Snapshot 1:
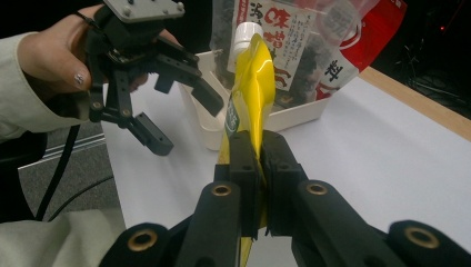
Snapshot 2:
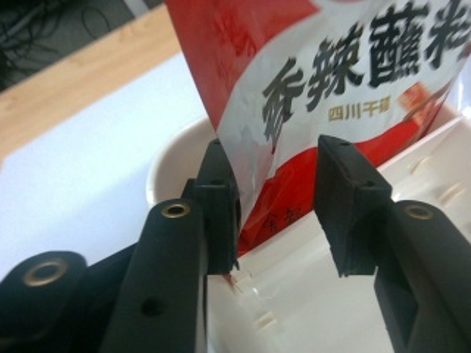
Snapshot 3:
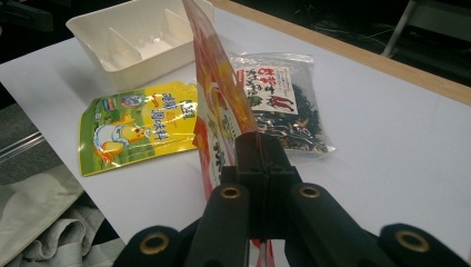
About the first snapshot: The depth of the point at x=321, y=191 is 7.0 centimeters.
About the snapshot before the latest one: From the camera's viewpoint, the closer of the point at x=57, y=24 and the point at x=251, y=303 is the point at x=251, y=303.
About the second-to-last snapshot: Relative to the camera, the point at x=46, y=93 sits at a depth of 30.5 centimeters.
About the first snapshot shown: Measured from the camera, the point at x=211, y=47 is 36.8 centimeters away.
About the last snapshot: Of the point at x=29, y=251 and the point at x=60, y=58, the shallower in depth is the point at x=29, y=251.
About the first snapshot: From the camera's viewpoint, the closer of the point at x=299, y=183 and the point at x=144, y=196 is the point at x=299, y=183.
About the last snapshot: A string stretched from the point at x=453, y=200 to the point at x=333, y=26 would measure 197.1 centimeters.
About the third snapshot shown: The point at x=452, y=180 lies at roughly 31.2 centimeters from the camera.
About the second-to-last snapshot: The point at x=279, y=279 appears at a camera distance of 17.4 centimeters.
